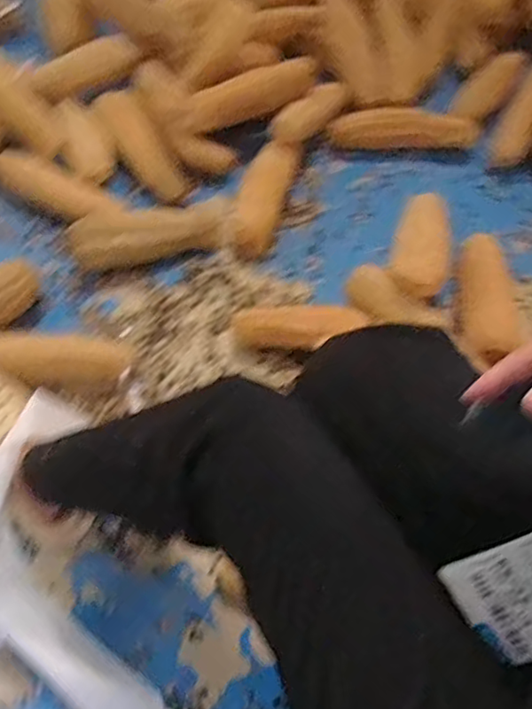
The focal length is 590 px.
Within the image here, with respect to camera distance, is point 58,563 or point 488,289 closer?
point 58,563

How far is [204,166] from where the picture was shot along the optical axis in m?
1.05

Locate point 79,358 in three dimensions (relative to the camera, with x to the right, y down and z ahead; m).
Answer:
(-0.271, 0.006, 0.840)

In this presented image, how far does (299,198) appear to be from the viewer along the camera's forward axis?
1.06m

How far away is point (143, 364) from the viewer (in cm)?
87.7

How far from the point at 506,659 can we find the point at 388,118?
96.3 centimetres

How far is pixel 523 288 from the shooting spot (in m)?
1.01

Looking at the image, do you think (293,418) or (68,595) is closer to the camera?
(293,418)

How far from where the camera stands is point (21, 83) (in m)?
1.02

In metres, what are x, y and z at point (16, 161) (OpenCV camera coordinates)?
(-0.430, -0.330, 1.005)

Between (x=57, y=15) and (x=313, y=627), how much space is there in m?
1.26

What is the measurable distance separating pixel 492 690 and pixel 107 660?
0.48 m

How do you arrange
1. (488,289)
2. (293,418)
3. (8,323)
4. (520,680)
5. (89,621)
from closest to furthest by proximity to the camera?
(520,680) → (293,418) → (89,621) → (8,323) → (488,289)

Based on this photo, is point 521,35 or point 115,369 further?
point 521,35

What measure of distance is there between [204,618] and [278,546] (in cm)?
35.9

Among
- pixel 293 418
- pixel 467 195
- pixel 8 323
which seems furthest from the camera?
pixel 467 195

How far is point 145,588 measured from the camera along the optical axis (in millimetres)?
738

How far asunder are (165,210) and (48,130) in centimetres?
27.0

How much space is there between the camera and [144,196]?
101.6cm

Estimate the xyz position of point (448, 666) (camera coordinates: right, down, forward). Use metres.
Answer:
(0.119, 0.206, 0.392)

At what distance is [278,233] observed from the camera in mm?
1035

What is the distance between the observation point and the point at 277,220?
3.370 feet

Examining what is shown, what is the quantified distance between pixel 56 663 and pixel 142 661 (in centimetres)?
10.1
